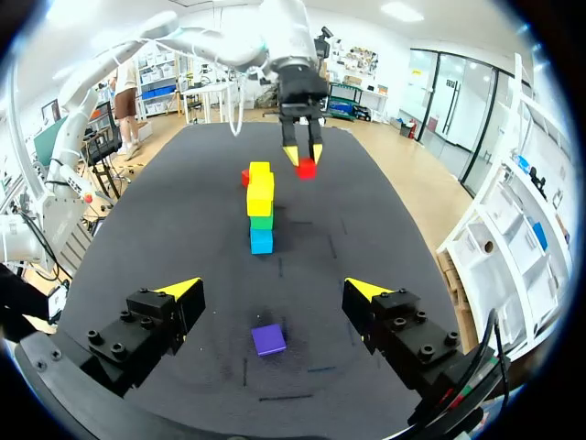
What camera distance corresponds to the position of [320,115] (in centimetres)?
31.9

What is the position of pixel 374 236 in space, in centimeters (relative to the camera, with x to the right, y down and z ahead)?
(16.9, 4.0, 32.1)

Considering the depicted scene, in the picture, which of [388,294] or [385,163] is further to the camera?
[385,163]

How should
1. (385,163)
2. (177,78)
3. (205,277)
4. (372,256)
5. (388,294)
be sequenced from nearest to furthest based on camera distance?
(388,294) → (205,277) → (372,256) → (385,163) → (177,78)

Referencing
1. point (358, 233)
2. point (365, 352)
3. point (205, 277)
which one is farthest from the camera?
point (358, 233)

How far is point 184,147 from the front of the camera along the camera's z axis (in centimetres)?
52.8

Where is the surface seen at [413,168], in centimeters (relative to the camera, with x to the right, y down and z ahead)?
(198.2, -68.0, 233.7)

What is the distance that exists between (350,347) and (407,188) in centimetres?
227.0

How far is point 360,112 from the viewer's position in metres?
3.823

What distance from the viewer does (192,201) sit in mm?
355

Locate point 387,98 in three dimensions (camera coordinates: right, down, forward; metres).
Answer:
(2.764, -2.970, 3.771)

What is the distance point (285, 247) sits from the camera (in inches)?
11.55

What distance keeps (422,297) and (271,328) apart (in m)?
0.244

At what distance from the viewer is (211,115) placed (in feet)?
9.925

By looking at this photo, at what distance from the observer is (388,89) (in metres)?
3.610

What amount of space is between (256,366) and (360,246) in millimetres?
240

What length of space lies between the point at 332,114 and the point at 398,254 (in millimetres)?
4042

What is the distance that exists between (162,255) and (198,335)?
141 mm

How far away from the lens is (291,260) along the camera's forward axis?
277mm

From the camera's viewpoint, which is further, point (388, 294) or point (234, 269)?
point (234, 269)

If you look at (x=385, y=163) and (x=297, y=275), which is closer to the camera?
(x=297, y=275)

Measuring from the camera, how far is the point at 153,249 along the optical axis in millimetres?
264

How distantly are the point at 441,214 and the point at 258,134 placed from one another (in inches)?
84.74
